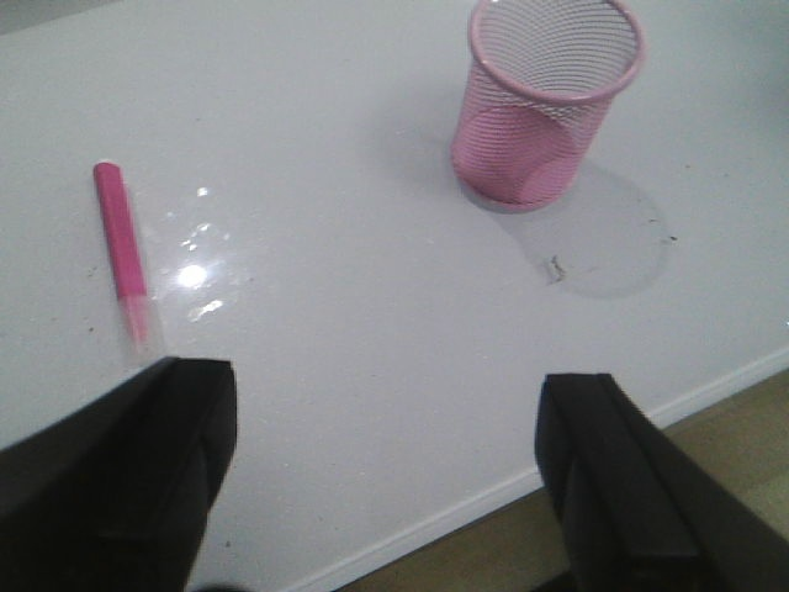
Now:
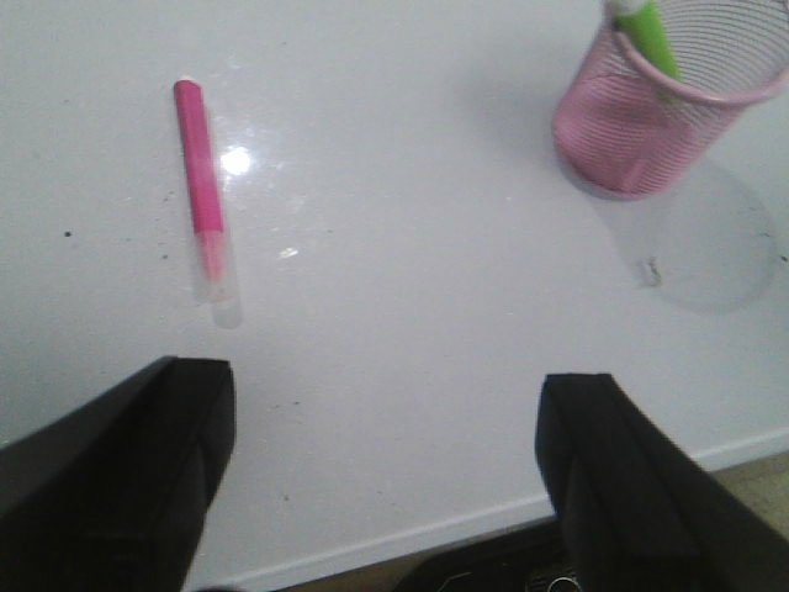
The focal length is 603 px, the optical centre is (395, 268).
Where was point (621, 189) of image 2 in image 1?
[520, 201]
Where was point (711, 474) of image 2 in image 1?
hidden
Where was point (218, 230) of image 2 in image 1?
[141, 294]
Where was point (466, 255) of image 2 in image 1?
[385, 282]
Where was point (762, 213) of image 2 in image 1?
[651, 204]
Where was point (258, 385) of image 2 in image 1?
hidden
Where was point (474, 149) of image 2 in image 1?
[380, 187]
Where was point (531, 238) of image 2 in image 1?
[444, 257]
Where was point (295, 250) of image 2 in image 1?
[219, 303]
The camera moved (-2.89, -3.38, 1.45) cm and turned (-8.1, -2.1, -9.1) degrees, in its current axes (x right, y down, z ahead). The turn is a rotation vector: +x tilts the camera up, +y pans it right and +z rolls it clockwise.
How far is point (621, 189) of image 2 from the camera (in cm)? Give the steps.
Same point in image 1: (520, 201)
Lens distortion: small
With the camera's turn undone = (520, 201) rotated by (8.1, 2.1, 9.1) degrees = (563, 135)
Shift in x = 563 - 621 = -58 px
Pixels from centre = 563 - 395 = 168 px
Depth = (focal length * move right - pixels from centre * move ahead) / shift = (603 * (-2.89) - 168 * 1.45) / (-58) = (-1742.67 - 243.6) / (-58) = -1986.27 / (-58) = 34.2 cm
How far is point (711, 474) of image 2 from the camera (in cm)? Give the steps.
Same point in image 1: hidden, so can't triangulate
Depth by eye: about 30.0 cm
